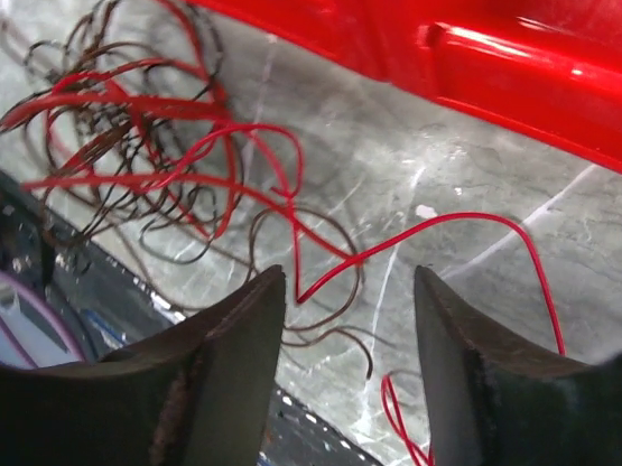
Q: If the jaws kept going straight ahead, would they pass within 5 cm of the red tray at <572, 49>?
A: No.
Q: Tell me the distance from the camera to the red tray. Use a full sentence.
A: The red tray lies at roughly 9.2 cm from the camera.
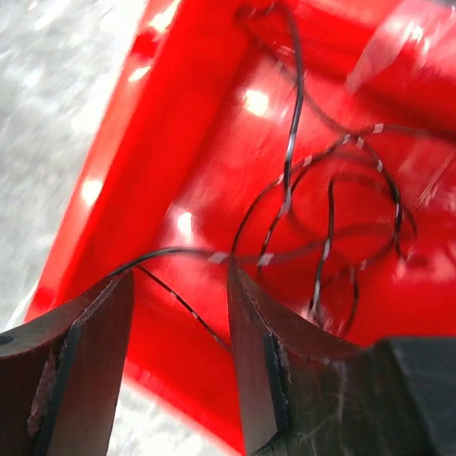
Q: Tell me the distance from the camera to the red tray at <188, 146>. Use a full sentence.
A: The red tray lies at roughly 16.5 cm from the camera.
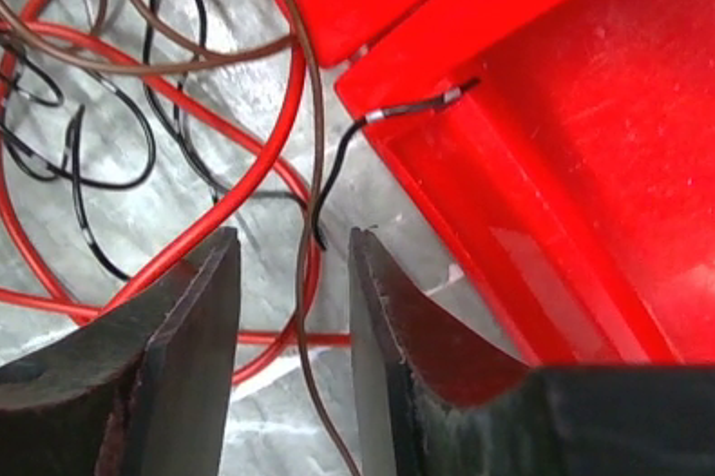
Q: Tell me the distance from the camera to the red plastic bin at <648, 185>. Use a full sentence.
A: The red plastic bin at <648, 185> lies at roughly 15.5 cm from the camera.
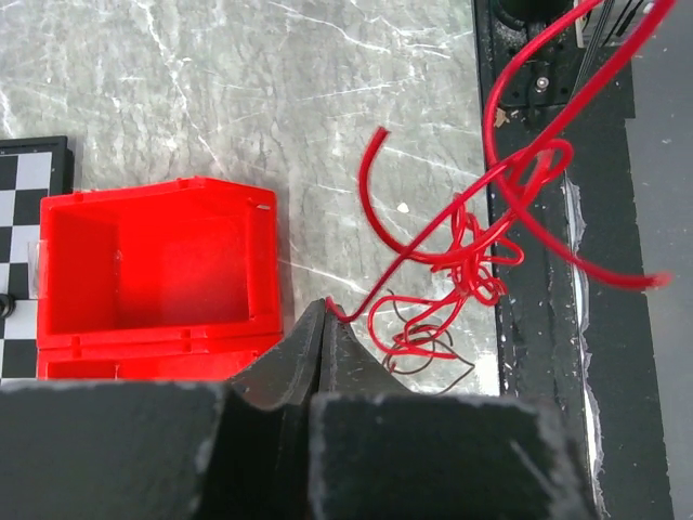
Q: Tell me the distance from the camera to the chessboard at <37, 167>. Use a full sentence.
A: The chessboard lies at roughly 40.6 cm from the camera.
